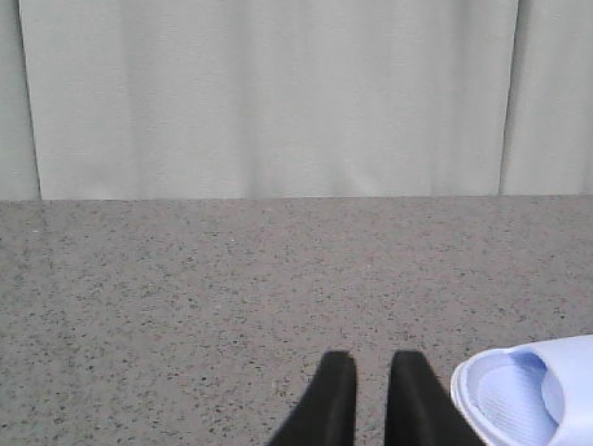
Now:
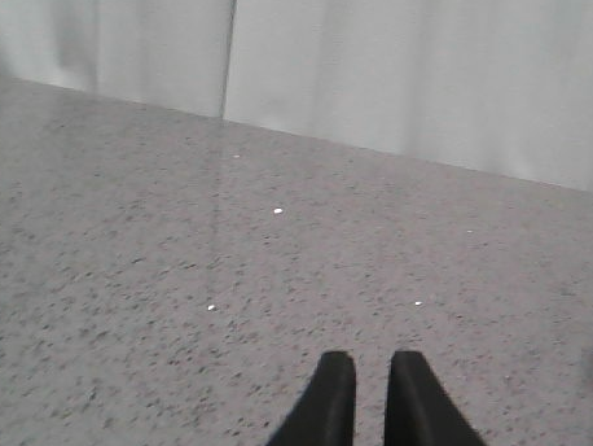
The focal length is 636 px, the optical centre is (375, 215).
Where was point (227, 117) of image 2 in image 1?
[45, 197]
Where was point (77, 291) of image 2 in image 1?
out of view
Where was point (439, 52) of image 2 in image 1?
[258, 90]
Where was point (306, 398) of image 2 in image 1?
on the gripper
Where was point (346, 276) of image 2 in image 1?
[183, 384]
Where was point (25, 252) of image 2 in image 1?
out of view
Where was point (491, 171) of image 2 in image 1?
[337, 194]
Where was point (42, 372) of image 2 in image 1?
out of view
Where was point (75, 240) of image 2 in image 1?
out of view
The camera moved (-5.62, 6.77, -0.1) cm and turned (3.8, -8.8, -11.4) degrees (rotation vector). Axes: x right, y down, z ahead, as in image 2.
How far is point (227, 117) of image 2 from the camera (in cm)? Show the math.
In image 1: (45, 197)
Lens distortion: small
Without the rotation = (45, 197) rotated by (-3.8, 8.8, 11.4) degrees = (166, 187)
Parallax in y = 187 - 117 = 70 px
Pixels from centre = 187 - 215 = -28 px
Depth = (focal length × move down - pixels from centre × move ahead) / parallax = (636 × 6.77 - (-28) × (-0.1)) / 70 = (4305.72 - 2.8) / 70 = 4302.92 / 70 = 61.5 cm
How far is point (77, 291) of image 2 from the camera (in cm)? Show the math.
In image 1: out of view, so can't triangulate
Estimated depth ≈ 31.4 cm
